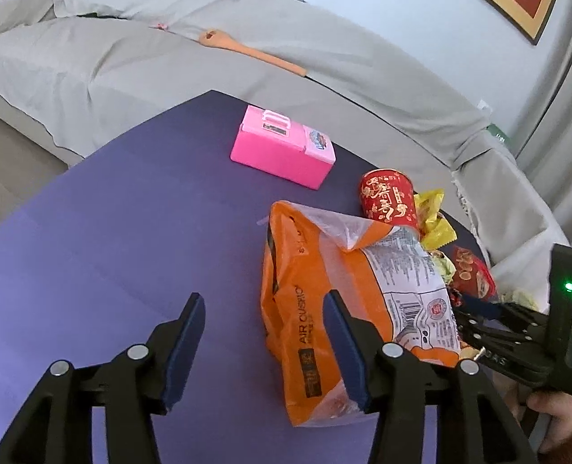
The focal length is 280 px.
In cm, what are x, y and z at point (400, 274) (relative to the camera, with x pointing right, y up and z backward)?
(7.6, -2.8, -17.0)

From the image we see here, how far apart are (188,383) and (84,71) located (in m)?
0.758

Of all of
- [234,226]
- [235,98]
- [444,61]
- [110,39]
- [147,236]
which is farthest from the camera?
[444,61]

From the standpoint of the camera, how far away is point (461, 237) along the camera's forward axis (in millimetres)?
444

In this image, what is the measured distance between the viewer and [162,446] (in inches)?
3.81

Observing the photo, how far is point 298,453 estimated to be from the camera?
12.1cm

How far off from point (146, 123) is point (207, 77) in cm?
37.6

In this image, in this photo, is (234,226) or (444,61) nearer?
(234,226)

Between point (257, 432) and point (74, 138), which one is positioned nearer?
point (257, 432)

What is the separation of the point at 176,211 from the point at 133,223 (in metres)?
0.039

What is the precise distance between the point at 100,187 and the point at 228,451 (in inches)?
8.37

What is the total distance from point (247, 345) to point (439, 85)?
1.077m

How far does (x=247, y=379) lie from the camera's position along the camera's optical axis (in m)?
0.144

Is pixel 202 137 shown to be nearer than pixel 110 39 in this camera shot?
Yes

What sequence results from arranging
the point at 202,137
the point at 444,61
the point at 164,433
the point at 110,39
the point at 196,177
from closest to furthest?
the point at 164,433
the point at 196,177
the point at 202,137
the point at 110,39
the point at 444,61

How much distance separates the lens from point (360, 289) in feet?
0.518

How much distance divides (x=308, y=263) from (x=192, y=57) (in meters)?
0.786

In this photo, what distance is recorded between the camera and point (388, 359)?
0.071 metres

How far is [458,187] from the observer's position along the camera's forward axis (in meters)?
0.776

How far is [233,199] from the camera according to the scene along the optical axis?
0.248 metres

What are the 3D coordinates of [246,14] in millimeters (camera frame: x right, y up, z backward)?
(-129, 833, -805)

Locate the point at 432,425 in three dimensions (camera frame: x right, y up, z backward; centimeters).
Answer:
(12.6, -15.8, -16.2)

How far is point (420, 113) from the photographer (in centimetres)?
87.3
